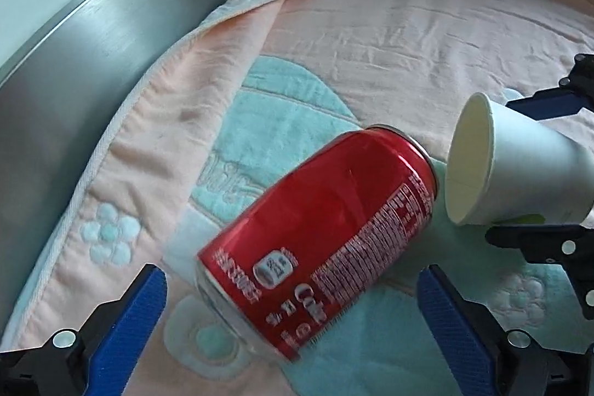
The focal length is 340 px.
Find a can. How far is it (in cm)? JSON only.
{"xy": [318, 238], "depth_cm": 12.5}
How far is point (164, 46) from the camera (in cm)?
25.8
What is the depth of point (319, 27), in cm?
30.8
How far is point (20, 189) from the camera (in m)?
0.164
